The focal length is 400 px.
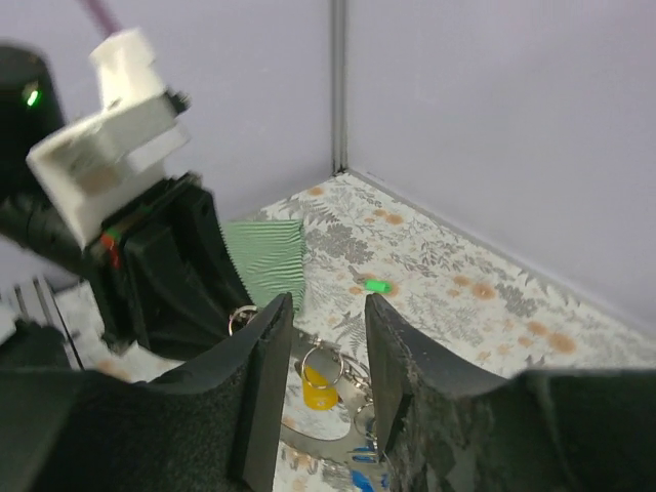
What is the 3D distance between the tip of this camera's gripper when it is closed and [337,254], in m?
0.645

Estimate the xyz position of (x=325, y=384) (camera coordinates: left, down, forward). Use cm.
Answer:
(0.4, 7.8, 23.3)

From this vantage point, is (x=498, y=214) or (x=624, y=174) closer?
(x=624, y=174)

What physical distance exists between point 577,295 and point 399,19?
61.4 cm

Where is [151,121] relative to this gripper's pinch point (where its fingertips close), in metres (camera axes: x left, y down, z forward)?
(0.075, -0.073, 0.019)

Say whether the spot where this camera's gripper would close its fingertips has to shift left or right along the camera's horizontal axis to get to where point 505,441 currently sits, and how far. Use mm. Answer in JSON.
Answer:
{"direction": "right", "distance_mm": 18}

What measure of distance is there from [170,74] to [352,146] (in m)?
0.476

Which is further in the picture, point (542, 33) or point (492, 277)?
point (492, 277)

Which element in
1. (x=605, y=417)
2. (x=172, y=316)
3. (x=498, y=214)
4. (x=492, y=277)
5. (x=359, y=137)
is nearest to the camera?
(x=605, y=417)

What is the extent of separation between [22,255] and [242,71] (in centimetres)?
53.9

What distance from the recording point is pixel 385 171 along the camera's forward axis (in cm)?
98.9

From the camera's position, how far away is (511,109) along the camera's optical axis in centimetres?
67.9

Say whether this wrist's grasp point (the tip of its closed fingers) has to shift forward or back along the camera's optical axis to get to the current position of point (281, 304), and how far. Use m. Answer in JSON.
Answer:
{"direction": "back", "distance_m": 0.021}

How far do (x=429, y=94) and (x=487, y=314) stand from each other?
439 mm

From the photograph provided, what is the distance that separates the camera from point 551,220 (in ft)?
2.319

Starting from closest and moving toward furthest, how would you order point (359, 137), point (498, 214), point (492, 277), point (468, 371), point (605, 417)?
point (605, 417)
point (468, 371)
point (492, 277)
point (498, 214)
point (359, 137)

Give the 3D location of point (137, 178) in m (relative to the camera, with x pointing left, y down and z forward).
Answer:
(0.098, -0.036, 0.202)

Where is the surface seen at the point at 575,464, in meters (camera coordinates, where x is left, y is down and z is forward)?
(-0.018, 0.016, 0.030)

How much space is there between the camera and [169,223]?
221 millimetres

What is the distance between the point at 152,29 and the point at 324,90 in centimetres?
40.7

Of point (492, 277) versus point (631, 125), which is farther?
point (492, 277)

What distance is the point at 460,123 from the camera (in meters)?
0.768

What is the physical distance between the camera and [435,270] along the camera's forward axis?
0.756m

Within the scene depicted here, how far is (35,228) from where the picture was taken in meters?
0.226

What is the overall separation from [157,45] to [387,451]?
0.782m

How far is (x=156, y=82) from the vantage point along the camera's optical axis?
174mm

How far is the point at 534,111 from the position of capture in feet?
2.141
